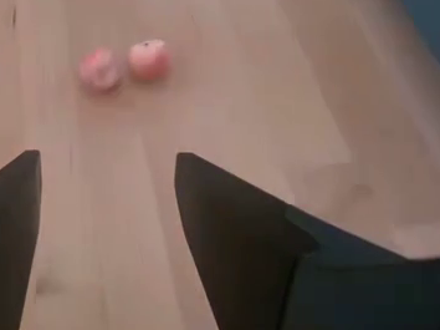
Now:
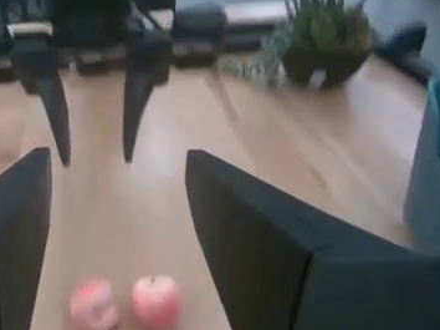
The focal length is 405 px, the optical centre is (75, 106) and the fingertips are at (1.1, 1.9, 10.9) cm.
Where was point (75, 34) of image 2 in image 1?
out of view
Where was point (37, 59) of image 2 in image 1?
out of view
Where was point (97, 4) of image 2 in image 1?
out of view
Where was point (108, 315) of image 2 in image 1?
[110, 74]
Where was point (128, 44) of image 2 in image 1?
out of view
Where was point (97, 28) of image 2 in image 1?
out of view
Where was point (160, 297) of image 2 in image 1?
[152, 57]
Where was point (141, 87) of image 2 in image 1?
out of view
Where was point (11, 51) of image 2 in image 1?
out of view
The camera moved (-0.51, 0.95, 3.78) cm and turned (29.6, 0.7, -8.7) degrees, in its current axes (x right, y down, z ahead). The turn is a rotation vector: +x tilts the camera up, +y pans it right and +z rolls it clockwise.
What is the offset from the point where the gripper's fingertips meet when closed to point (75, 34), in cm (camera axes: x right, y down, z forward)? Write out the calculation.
In image 1: out of view, so can't triangulate
Depth by eye ~ 28.1 cm
Right of the camera = (x - centre x) * depth / focal length = (75 - 75) * 28.1 / 405 = 0.0 cm
Down from the camera = (y - centre y) * depth / focal length = (34 - 106) * 28.1 / 405 = -5.0 cm
Offset = (right, down, depth) - fingertips = (0.0, -5.0, 28.1) - (1.1, 1.9, 10.9) = (-1.1, -6.9, 17.2) cm
Would the fingertips close on that exact spot? no
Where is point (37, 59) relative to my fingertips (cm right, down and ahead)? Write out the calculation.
In image 1: out of view, so can't triangulate
Depth by eye ~ 26.9 cm
Right of the camera = (x - centre x) * depth / focal length = (37 - 75) * 26.9 / 405 = -2.5 cm
Down from the camera = (y - centre y) * depth / focal length = (59 - 106) * 26.9 / 405 = -3.1 cm
Offset = (right, down, depth) - fingertips = (-2.5, -3.1, 26.9) - (1.1, 1.9, 10.9) = (-3.6, -5.0, 16.0) cm
Would the fingertips close on that exact spot? no
